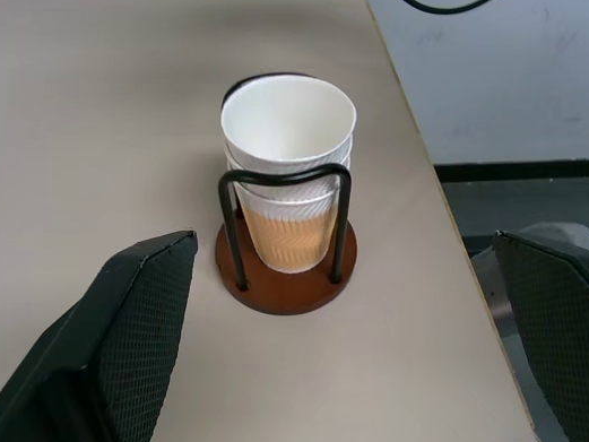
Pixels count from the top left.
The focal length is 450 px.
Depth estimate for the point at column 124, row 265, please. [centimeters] The z-distance from the camera to the point at column 124, row 265 is 7.6 centimetres.
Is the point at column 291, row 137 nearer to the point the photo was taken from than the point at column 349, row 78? yes
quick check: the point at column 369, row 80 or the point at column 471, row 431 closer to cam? Looking at the point at column 369, row 80 and the point at column 471, row 431, what sits nearer the lens is the point at column 471, row 431.
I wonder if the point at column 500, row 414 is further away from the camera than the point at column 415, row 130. no
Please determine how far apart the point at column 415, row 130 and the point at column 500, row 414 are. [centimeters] The Euclidean distance from the point at column 415, row 130 to the point at column 500, row 414 measures 24.0 centimetres.
